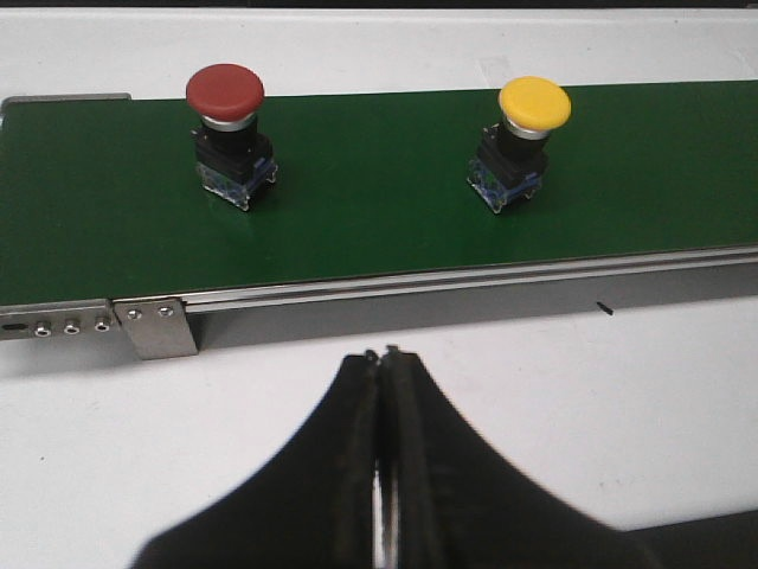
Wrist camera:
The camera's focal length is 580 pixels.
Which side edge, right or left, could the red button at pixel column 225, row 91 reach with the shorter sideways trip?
left

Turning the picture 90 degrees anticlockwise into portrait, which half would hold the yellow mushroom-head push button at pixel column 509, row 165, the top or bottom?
top

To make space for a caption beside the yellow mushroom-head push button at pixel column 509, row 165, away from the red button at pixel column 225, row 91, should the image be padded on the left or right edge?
right

